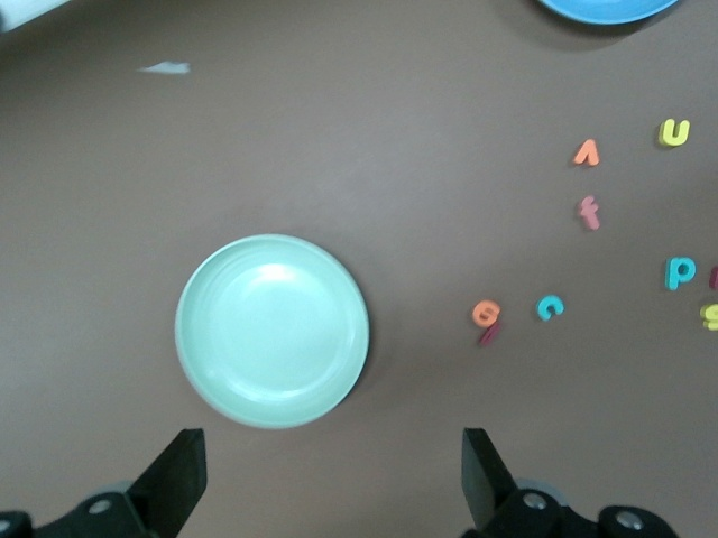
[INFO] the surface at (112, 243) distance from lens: 0.469 meters
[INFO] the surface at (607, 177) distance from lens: 0.431 meters
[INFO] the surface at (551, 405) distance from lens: 0.451 meters
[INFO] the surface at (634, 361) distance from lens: 0.442 meters
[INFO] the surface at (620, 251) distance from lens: 0.435 meters
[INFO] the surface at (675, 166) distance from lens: 0.426 meters
